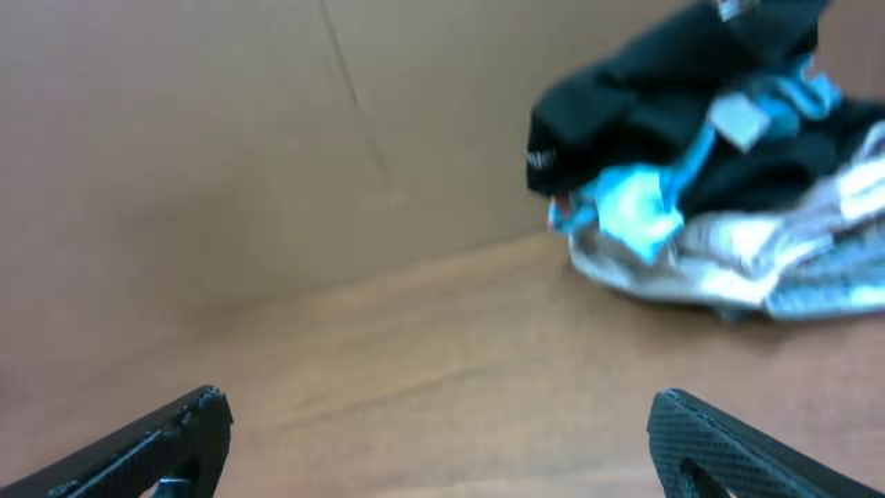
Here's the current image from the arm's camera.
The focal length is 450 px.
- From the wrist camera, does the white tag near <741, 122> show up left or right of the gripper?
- right
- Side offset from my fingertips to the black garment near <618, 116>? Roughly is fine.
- right: 6 in
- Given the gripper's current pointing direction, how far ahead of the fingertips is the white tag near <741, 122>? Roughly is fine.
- approximately 11 in
